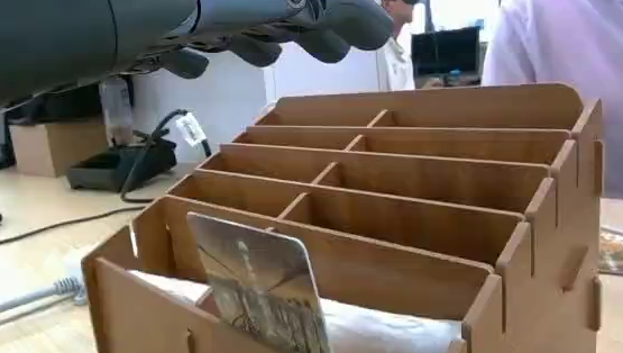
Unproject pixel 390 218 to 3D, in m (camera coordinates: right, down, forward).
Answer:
(0.031, 0.017, 0.203)

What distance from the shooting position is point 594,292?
22.3 centimetres

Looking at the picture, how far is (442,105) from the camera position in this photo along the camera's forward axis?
0.252 meters

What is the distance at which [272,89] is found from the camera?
52.9cm

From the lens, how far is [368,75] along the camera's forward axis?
64.5cm

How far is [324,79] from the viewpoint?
0.584m

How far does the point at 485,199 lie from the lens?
198 mm

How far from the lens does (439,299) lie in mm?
165

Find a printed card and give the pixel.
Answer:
(267, 284)

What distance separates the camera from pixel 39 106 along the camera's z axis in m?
1.069
